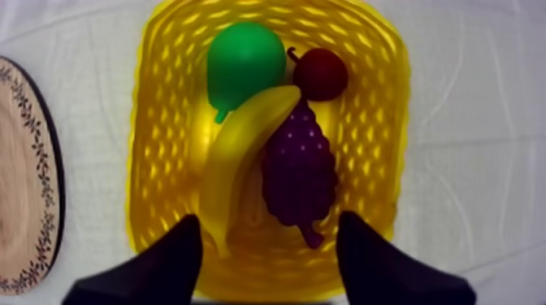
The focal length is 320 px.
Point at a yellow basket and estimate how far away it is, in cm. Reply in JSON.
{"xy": [275, 271], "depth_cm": 23.9}
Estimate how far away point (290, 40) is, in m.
0.275
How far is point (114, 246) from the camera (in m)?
0.283
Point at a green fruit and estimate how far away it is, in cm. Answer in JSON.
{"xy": [247, 57], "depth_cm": 22.6}
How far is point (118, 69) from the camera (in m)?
0.272
